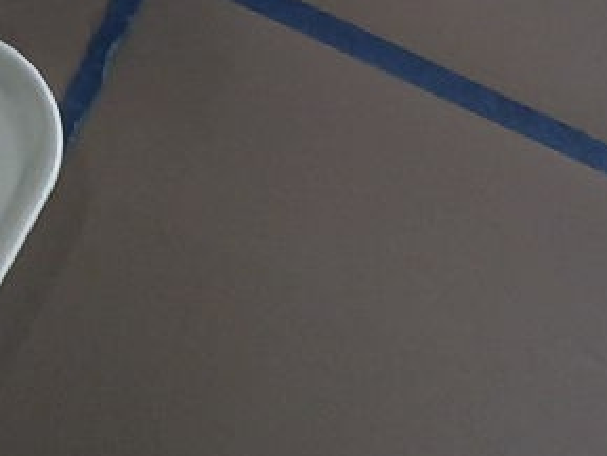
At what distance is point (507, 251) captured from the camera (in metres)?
0.33

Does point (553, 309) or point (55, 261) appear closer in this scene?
point (55, 261)

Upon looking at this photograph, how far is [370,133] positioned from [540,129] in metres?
0.06

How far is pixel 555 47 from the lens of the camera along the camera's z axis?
1.083 ft

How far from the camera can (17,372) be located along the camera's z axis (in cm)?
30.4

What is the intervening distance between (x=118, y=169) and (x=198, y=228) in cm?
3.1

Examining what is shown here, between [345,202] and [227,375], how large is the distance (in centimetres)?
6.7

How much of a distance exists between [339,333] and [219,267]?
0.145 ft

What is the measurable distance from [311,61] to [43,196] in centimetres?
9.5

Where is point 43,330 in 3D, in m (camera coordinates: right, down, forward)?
(-0.080, 0.031, 0.305)

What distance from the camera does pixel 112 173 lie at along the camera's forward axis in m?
0.31

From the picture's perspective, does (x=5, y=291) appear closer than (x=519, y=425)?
Yes

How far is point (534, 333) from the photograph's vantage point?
12.94 inches

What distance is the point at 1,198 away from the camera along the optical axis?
0.980ft

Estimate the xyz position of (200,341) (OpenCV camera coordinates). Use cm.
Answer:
(-3.2, 3.6, 31.2)

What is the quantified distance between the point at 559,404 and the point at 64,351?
0.535 feet

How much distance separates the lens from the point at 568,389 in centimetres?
33.0

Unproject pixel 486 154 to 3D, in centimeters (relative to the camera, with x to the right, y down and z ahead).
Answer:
(6.2, -2.5, 32.6)

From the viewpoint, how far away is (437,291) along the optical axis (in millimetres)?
324

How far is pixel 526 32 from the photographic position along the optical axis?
12.94 inches

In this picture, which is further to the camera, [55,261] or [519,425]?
[519,425]
